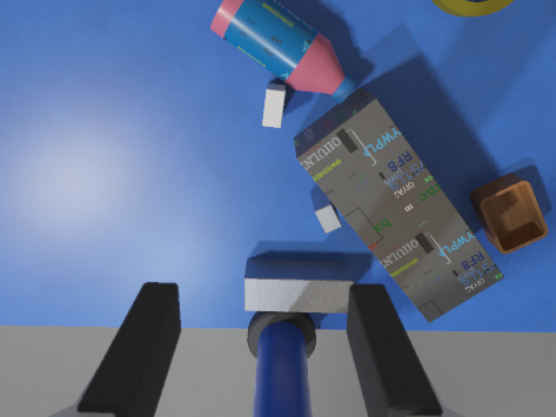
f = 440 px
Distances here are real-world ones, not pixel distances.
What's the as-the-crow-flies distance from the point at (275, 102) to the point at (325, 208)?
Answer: 11.9 centimeters.
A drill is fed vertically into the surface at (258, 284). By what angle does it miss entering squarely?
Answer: 3 degrees.
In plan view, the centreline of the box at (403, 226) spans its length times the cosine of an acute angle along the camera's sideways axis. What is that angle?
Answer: 52 degrees.
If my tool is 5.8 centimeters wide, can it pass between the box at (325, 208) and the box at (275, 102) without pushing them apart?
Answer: Yes.
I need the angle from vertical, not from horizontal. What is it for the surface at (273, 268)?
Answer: 0 degrees.
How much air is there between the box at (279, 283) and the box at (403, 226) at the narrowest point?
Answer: 4.3 centimeters.
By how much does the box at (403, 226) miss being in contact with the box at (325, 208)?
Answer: 0.5 centimeters.
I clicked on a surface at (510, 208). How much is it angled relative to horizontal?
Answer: 0 degrees.
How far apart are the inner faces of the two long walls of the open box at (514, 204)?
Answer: 4.9 centimeters.
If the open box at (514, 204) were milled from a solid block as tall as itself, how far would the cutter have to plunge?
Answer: 2.6 centimeters.
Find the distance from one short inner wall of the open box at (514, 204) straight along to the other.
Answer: 6.9 centimeters.
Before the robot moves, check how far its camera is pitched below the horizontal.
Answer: 69 degrees.
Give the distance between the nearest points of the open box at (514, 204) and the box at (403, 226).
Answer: 1.9 centimeters.
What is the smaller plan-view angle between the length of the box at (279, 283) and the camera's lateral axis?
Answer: 1 degree.
